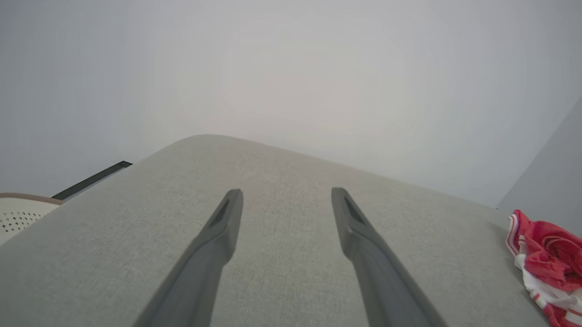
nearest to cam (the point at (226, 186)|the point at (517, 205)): The point at (226, 186).
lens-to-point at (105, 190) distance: 31.3 cm.
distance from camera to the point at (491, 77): 52.1 cm.
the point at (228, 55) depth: 62.9 cm.
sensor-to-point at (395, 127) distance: 62.7 cm.
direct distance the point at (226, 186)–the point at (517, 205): 86.5 cm.
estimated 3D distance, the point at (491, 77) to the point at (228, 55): 67.8 cm.
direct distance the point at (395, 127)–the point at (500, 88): 26.0 cm.
